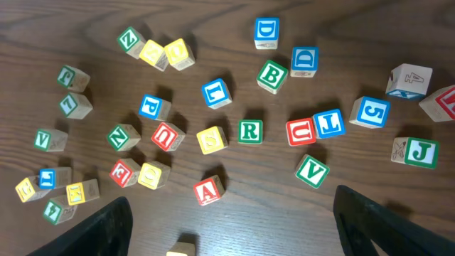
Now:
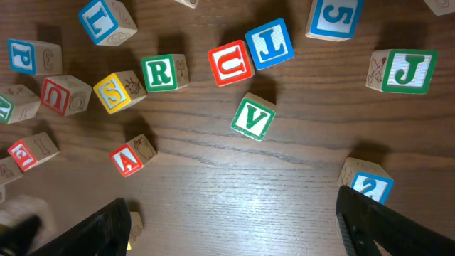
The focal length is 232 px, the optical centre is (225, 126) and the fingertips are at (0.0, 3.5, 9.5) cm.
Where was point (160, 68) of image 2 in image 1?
[251, 128]
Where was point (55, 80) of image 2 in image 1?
[168, 125]
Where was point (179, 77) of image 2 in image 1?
[262, 136]
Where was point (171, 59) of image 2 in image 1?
[260, 123]
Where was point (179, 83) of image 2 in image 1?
[262, 140]
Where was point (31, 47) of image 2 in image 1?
[160, 101]
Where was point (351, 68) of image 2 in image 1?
[380, 147]
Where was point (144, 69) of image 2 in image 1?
[239, 127]
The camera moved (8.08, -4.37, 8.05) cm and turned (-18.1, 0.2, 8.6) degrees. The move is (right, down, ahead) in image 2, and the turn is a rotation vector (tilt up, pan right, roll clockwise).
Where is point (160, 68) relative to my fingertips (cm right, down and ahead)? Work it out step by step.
Match in image 1: (251, 128)
Lens distortion: small
Corrected for the turn = (251, 128) rotated by (18.1, -0.2, -8.6) degrees = (246, 49)
Parallax in x = 246 − 160 = 86 px
Pixels from centre = 246 − 225 = 21 px
Depth = (focal length × move right − pixels from centre × move ahead) / parallax = (232 × 8.08 − 21 × 8.05) / 86 = (1874.56 − 169.05) / 86 = 1705.51 / 86 = 19.8 cm
Right of the camera = (x − centre x) × depth / focal length = (160 − 225) × 19.8 / 232 = -5.5 cm
Down from the camera = (y − centre y) × depth / focal length = (68 − 126) × 19.8 / 232 = -5.0 cm
From the fingertips = (right, down, depth) − fingertips = (-5.5, -5.0, 19.8) − (0.0, 3.5, 9.5) = (-5.5, -8.5, 10.3) cm
Would closing now pinch that exact spot? no
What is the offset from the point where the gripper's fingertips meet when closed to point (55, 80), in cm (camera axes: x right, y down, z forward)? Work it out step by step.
Match in image 1: (168, 125)
Lens distortion: small
Corrected for the turn = (168, 125) rotated by (18.1, -0.2, -8.6) degrees = (159, 59)
Parallax in x = 159 − 55 = 104 px
Pixels from centre = 159 − 225 = -66 px
Depth = (focal length × move right − pixels from centre × move ahead) / parallax = (232 × 8.08 − (-66) × 8.05) / 104 = (1874.56 − (-531.3)) / 104 = 2405.86 / 104 = 23.1 cm
Right of the camera ≈ -17.1 cm
Down from the camera ≈ -4.7 cm
From the fingertips = (right, down, depth) − fingertips = (-17.1, -4.7, 23.1) − (0.0, 3.5, 9.5) = (-17.1, -8.2, 13.6) cm
Would closing now pinch that exact spot? no
